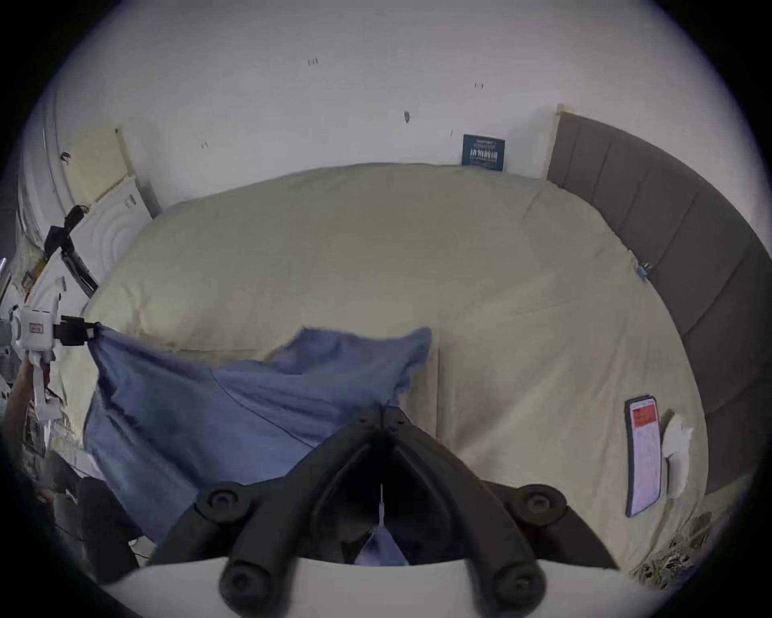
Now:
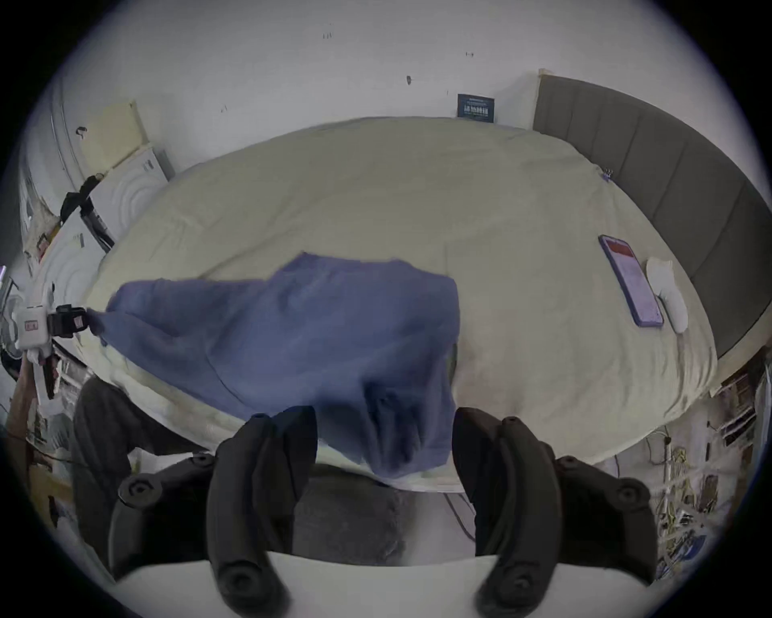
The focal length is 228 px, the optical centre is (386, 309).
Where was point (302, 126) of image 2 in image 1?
[286, 168]
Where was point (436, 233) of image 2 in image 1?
hidden
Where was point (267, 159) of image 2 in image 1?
[233, 231]
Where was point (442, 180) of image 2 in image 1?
[444, 337]
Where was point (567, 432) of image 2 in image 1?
out of view
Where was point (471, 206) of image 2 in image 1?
[479, 404]
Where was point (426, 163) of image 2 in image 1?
[423, 286]
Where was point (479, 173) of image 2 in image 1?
[497, 310]
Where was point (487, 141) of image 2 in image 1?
[504, 218]
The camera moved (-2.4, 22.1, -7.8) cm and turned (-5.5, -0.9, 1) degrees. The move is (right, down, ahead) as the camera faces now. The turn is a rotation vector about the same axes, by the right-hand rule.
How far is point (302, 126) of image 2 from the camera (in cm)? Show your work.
Match in image 1: (286, 168)
Lens distortion: too large to triangulate
Estimated depth ≈ 84.4 cm
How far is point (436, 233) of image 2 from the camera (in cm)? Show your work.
Match in image 1: hidden, so can't triangulate
Estimated depth ≈ 26.5 cm
